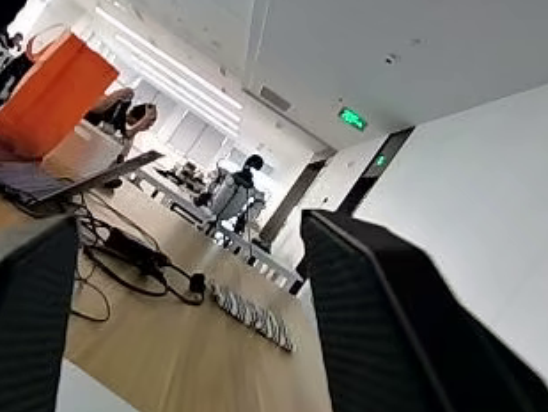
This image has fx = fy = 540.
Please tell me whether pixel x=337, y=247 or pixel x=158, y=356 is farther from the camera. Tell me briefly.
Pixel x=158, y=356 is further away.
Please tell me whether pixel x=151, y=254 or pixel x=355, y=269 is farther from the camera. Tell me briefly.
Pixel x=151, y=254 is further away.
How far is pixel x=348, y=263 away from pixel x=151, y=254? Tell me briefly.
I'd say 35.3 inches.
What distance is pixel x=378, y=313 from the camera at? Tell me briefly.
2.8 inches from the camera.
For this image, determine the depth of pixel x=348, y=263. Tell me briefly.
I'd say 3.2 inches.
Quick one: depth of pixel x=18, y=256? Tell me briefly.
About 2.9 inches from the camera.
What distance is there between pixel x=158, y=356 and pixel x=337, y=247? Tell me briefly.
The distance is about 23.6 inches.
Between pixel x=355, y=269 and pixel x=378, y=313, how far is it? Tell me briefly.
I get 0.3 inches.
